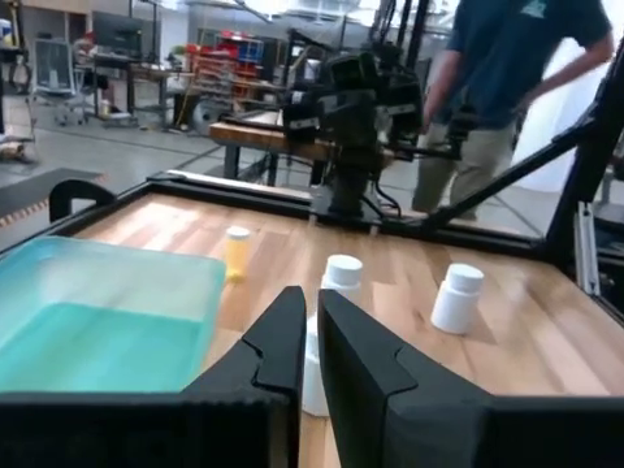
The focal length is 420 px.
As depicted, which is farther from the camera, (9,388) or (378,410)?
(9,388)

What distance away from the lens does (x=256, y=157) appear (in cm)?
238.6

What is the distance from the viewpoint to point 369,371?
2.83 inches

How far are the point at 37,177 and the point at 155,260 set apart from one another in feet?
12.019

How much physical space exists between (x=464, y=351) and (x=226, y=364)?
438 mm

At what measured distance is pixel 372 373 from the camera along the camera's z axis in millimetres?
71

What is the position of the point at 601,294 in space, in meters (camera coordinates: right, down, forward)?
(0.419, 0.088, 0.644)

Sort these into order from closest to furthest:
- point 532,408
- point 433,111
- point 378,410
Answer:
point 532,408 → point 378,410 → point 433,111

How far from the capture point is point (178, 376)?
1.120ft

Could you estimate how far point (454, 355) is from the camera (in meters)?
0.446

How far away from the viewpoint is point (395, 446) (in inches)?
2.49

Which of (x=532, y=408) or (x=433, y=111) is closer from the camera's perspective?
(x=532, y=408)

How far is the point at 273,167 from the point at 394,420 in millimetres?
2380

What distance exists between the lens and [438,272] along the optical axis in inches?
25.28

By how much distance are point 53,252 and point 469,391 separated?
1.393ft

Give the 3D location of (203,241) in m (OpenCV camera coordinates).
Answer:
(-0.161, 0.011, 0.610)

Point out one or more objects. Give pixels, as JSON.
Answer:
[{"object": "person", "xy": [514, 78]}]

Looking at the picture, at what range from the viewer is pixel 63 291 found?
404 millimetres
